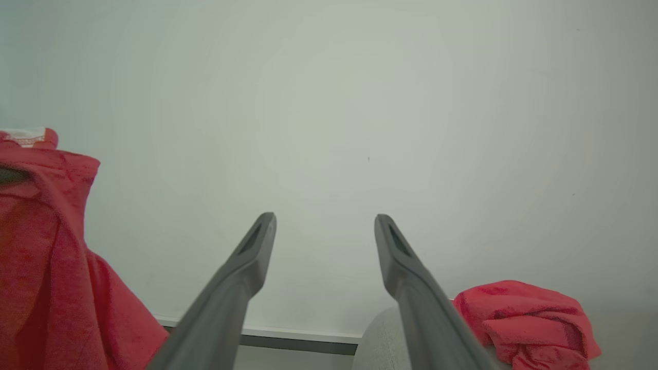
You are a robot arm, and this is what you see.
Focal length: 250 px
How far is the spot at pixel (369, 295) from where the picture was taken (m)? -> 0.735
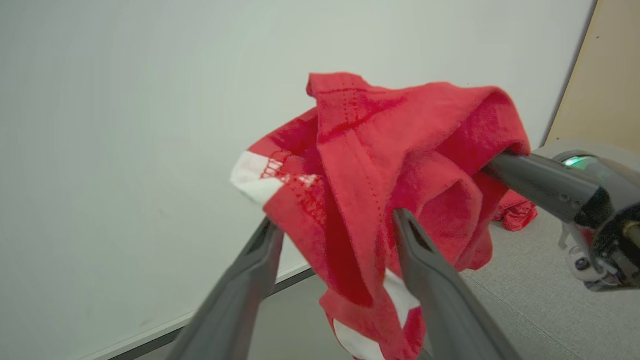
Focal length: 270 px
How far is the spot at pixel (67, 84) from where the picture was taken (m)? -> 0.422
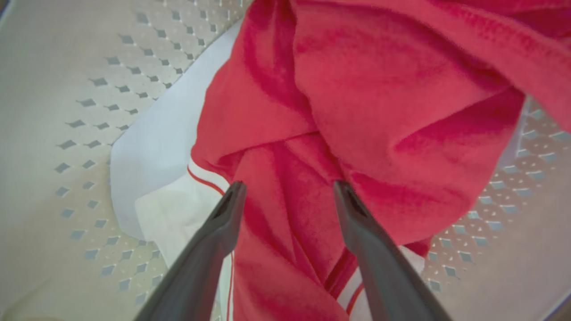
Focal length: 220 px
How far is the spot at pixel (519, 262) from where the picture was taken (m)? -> 0.101
